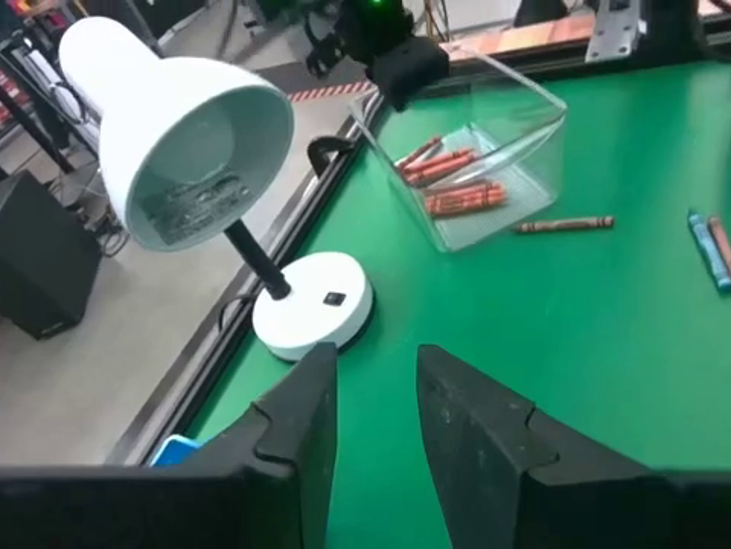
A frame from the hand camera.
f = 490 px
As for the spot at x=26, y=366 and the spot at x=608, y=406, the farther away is the spot at x=26, y=366.
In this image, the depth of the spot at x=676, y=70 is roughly 0.58 metres.
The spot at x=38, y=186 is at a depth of 2.30 metres.
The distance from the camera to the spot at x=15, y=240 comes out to 2.01 metres.
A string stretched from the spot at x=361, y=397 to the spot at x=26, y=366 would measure 2.32 metres.
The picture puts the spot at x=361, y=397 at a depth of 0.43 metres.
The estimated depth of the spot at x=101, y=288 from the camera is 2.35 metres.
